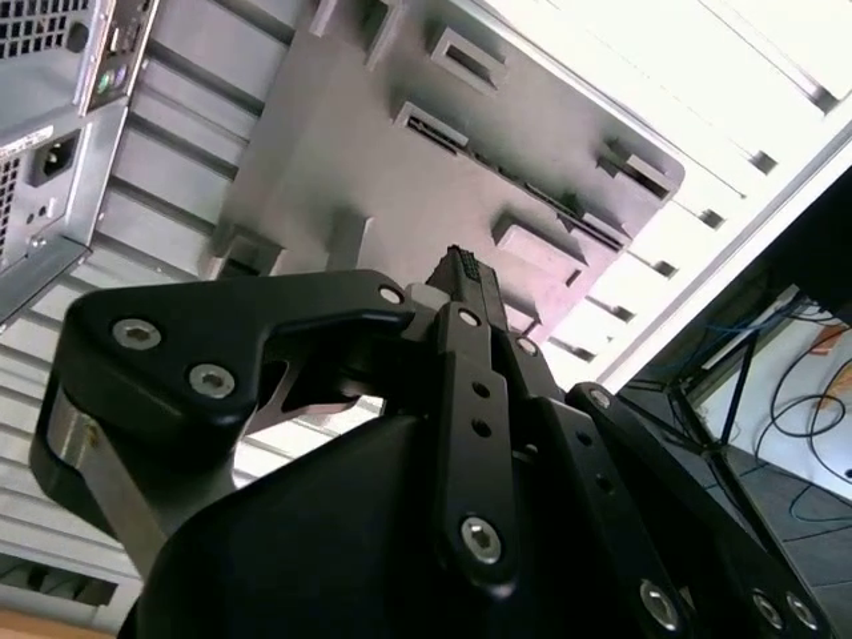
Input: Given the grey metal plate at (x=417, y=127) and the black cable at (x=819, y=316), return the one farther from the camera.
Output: The black cable.
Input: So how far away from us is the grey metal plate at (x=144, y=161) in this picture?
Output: 29.0cm.
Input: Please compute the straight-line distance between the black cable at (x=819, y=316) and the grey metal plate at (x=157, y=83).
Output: 134.6cm.
